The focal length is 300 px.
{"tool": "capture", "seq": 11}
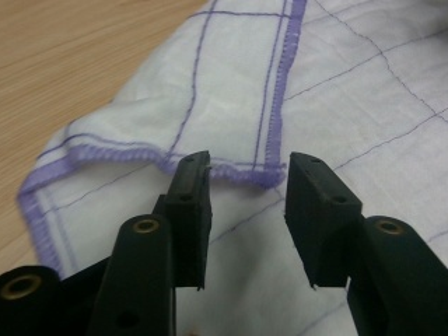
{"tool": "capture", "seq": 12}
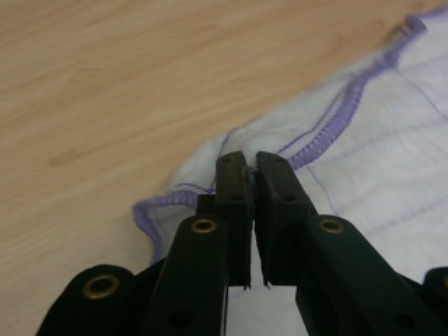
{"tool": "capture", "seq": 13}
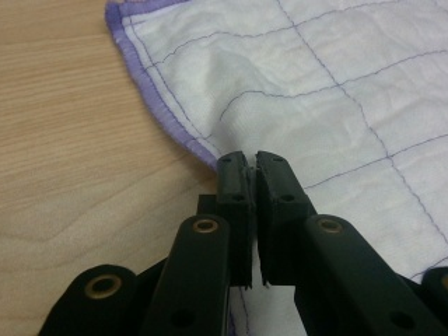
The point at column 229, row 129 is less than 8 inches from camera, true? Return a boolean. True
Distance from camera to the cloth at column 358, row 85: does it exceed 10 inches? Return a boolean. False
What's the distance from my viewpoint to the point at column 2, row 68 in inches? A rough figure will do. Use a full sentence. Looking through the camera, the point at column 2, row 68 is about 5 inches away.
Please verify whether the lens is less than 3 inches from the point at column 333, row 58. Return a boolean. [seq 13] False
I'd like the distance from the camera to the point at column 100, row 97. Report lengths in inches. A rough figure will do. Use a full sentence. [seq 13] The camera is separated from the point at column 100, row 97 by 5 inches.
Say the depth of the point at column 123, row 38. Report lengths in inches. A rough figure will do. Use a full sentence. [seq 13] The camera is separated from the point at column 123, row 38 by 6 inches.
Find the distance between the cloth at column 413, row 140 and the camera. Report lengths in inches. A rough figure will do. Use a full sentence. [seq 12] The cloth at column 413, row 140 appears at a camera distance of 7 inches.
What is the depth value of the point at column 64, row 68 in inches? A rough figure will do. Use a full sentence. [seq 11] The estimated depth of the point at column 64, row 68 from the camera is 7 inches.
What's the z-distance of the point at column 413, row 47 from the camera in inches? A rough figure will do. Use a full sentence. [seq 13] The range from the camera to the point at column 413, row 47 is 7 inches.
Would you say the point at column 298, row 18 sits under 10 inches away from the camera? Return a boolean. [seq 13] True
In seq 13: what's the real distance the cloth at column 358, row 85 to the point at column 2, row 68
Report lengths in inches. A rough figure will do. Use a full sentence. From the cloth at column 358, row 85 to the point at column 2, row 68 it is 7 inches.
